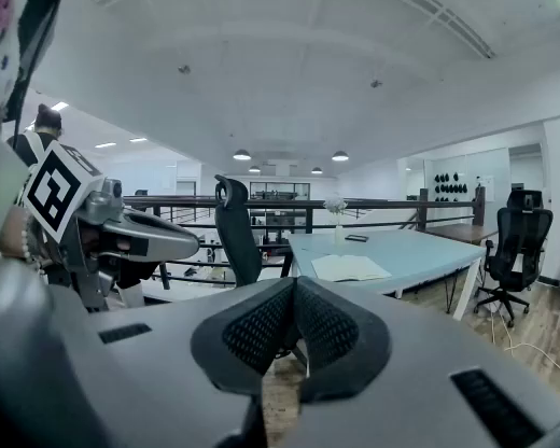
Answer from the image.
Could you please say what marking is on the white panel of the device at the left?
A black-and-white square marker pattern

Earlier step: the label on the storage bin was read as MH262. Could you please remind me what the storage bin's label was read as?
The storage bin's label was read as MH262.

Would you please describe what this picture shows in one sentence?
A wide-angle view from a gripper shows a bright indoor space with a pale blue-topped table holding an open book and white flowers, office seating, a railing, and another gripper-like device with a marker at the left.

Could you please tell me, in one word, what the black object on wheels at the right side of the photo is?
Chair

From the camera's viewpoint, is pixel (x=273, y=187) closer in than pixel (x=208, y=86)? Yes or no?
no

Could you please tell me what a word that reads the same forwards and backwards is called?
A palindrome

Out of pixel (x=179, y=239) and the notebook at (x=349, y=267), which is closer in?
pixel (x=179, y=239)

